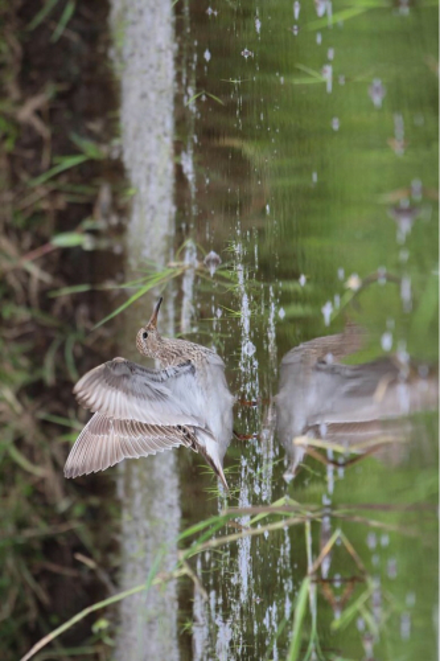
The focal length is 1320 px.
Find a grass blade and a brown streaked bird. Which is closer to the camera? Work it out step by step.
Grass blade: pixel (58, 169), depth ≈ 177.6 cm
Brown streaked bird: pixel (153, 406), depth ≈ 122.8 cm
Compare the depths: 122.8 < 177.6
Answer: brown streaked bird
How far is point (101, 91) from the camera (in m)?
1.763
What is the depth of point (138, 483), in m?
1.722
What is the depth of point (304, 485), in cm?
109.4
